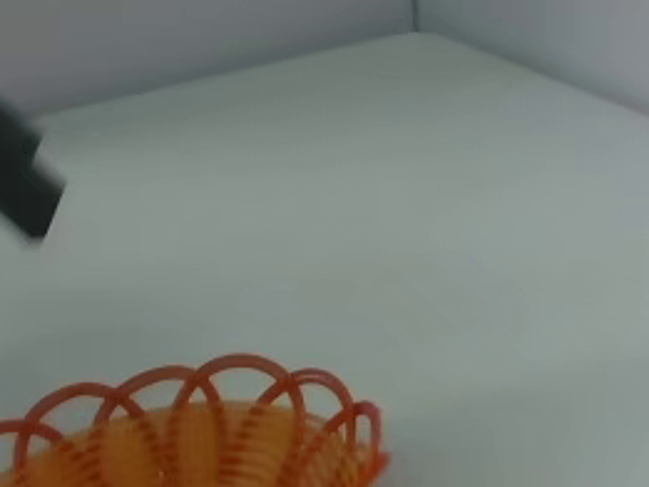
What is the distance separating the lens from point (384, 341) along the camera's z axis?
567 mm

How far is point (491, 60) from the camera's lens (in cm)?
88.6

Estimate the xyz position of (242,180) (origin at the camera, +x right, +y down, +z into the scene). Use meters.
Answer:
(-0.041, -0.031, 0.748)

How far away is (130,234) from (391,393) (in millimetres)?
211

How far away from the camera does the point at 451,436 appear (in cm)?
49.7

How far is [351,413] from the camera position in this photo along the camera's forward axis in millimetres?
452

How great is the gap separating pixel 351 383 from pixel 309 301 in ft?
0.251

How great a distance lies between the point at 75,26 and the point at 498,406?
455 millimetres

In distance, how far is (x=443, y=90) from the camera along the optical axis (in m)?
0.846

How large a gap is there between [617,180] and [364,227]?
118 mm

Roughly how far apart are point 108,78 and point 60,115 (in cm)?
3.6

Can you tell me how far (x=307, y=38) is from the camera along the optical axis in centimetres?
93.7

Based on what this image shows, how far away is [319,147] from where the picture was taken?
780 mm

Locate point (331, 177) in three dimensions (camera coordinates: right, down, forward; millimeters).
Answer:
(4, -32, 739)

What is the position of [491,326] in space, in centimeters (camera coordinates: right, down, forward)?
(6.3, 3.1, 57.0)

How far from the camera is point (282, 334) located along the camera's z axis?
581mm

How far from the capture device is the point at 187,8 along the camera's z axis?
0.900m
